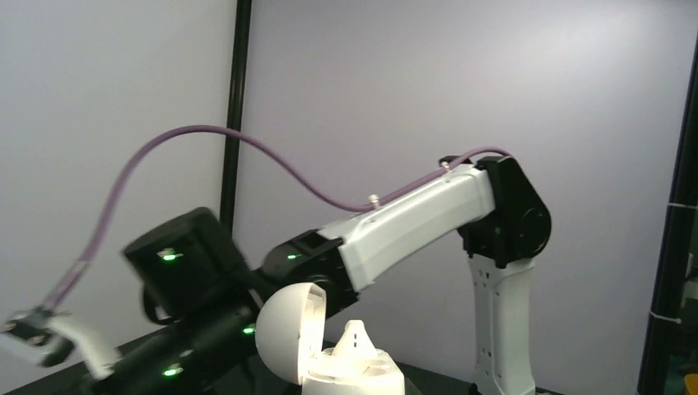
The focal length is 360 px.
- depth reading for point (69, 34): 61.3 cm.
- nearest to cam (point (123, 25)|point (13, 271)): Point (13, 271).
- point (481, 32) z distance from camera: 77.1 cm.
